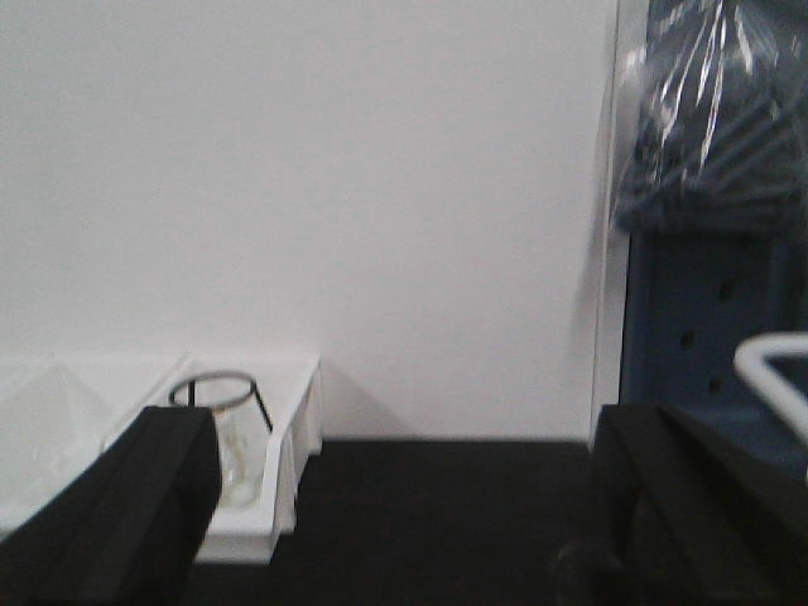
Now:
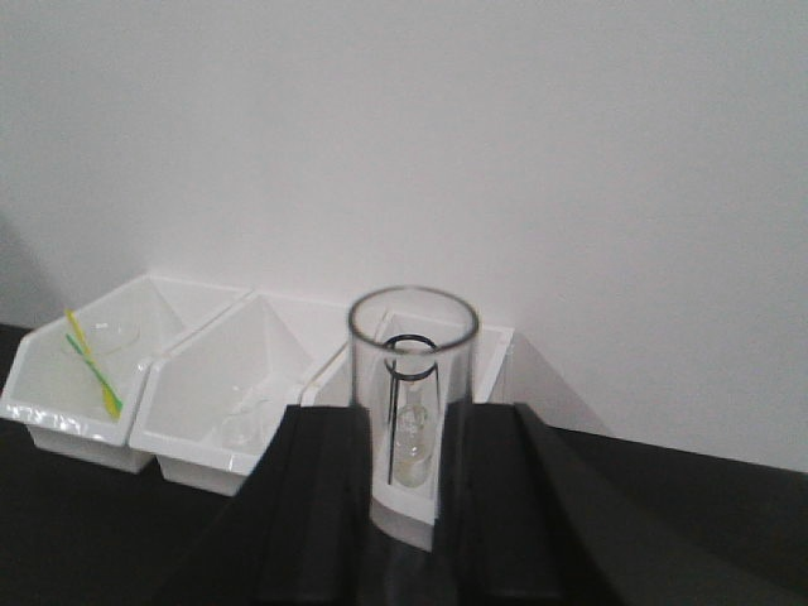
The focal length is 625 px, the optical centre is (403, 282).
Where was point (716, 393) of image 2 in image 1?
[494, 384]
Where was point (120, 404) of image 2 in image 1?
out of view
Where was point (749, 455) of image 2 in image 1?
[529, 434]
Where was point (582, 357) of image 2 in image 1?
[382, 372]
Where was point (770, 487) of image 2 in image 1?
[547, 457]
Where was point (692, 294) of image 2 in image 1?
[461, 302]
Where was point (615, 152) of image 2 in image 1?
[380, 187]
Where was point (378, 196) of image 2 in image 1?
[173, 246]
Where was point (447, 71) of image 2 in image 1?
[224, 126]
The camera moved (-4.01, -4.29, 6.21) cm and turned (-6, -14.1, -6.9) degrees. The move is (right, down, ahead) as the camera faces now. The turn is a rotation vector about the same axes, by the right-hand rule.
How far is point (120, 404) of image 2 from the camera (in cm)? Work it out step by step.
Match in image 1: out of view, so can't triangulate
Depth ~ 69.2 cm
